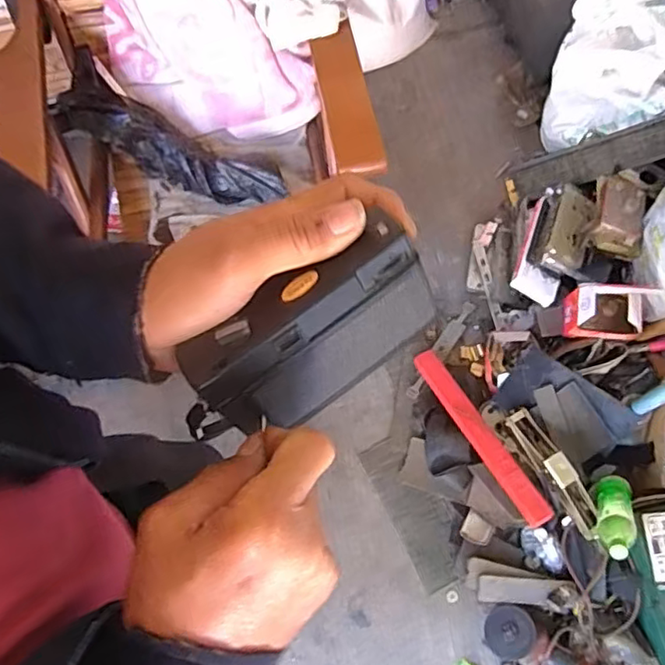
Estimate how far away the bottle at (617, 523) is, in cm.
111.7
